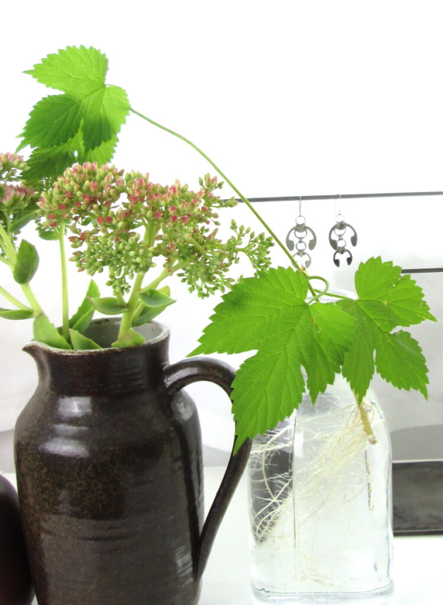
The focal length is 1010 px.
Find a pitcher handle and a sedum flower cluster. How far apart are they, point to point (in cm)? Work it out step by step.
Pitcher handle: at (236, 462), depth ≈ 52.7 cm
Sedum flower cluster: at (146, 228), depth ≈ 48.4 cm
Gap across the image ≈ 12.7 cm
Depth gap = 52.7 − 48.4 = 4.3 cm
Total distance = √(gap across the image² + depth gap²) = √(12.7² + 4.3²) = 13.4 cm
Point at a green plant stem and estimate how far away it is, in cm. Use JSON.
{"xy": [226, 179], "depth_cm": 49.6}
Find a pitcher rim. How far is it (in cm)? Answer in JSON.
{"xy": [103, 350], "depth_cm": 49.6}
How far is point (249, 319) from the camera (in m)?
0.496
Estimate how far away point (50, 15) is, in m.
0.730
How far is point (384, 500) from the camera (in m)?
0.568
